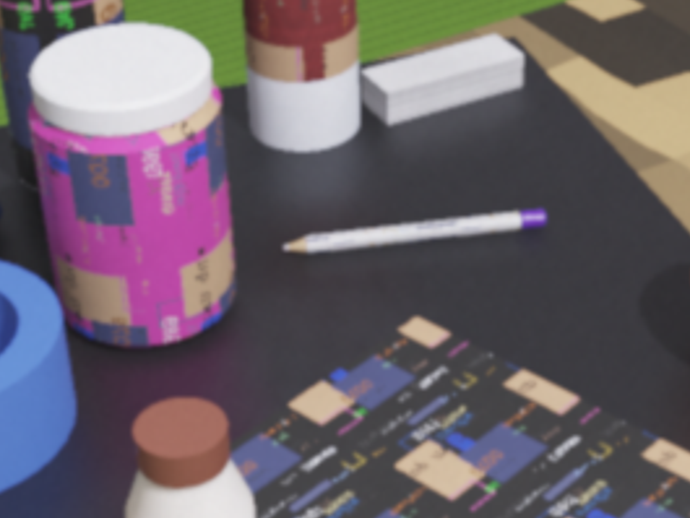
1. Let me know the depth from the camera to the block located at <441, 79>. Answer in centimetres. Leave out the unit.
91
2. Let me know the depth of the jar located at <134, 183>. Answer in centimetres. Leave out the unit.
69
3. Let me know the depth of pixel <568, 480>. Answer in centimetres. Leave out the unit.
63
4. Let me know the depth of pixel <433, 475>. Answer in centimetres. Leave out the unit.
63
